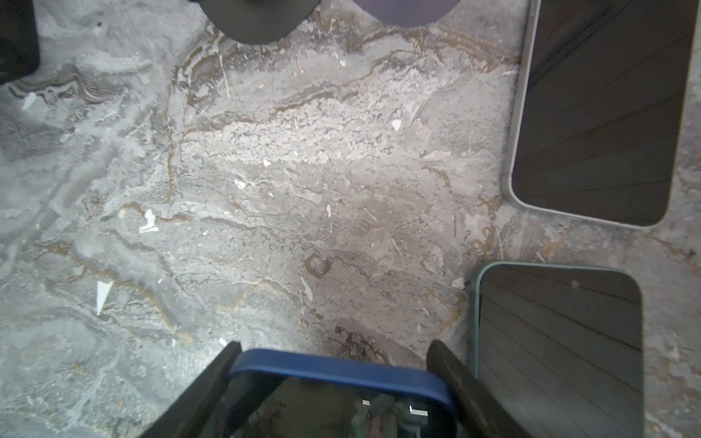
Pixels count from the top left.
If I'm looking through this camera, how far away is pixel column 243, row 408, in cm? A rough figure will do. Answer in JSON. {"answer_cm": 9}
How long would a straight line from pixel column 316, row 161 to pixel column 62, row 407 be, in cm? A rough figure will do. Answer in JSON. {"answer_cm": 20}
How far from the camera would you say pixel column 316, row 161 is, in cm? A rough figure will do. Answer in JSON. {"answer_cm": 14}
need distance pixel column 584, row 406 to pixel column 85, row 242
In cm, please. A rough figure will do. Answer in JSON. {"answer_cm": 28}
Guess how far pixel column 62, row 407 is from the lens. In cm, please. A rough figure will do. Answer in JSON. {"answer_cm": 14}
